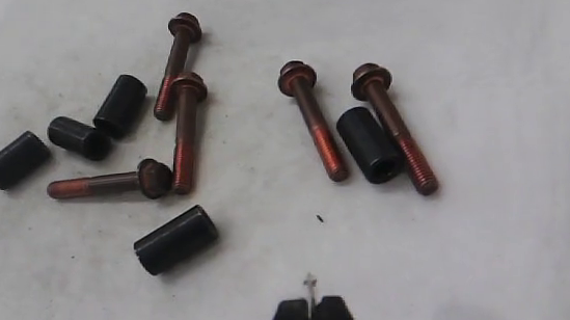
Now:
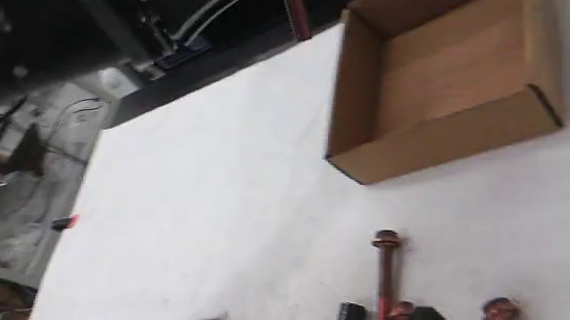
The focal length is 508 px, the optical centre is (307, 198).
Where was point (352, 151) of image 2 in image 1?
out of view
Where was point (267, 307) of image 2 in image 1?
[20, 101]
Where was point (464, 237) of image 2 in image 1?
[270, 31]
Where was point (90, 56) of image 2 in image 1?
moved
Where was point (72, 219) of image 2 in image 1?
out of view
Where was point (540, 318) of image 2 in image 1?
[329, 89]
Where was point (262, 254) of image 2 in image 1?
[28, 53]
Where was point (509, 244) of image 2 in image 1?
[312, 35]
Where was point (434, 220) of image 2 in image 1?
[242, 19]
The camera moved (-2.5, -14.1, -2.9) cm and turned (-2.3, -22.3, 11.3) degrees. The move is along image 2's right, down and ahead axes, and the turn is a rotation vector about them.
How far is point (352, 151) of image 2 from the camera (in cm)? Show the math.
Match in image 1: out of view, so can't triangulate
Depth ≈ 35.3 cm
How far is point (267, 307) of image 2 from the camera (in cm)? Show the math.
Match in image 1: (20, 101)
Lens distortion: small
With the camera's turn undone = (20, 101) rotated by (2.3, 22.3, -11.3) degrees = (228, 127)
Disparity in y = 127 − 307 = -180 px
Pixels from centre = 127 − 198 = -71 px
Depth = (focal length × move down − pixels from centre × move ahead) / disparity = (508 × (-14.1) − (-71) × (-2.9)) / (-180) = (-7162.8 − 205.9) / (-180) = -7368.7 / (-180) = 40.9 cm
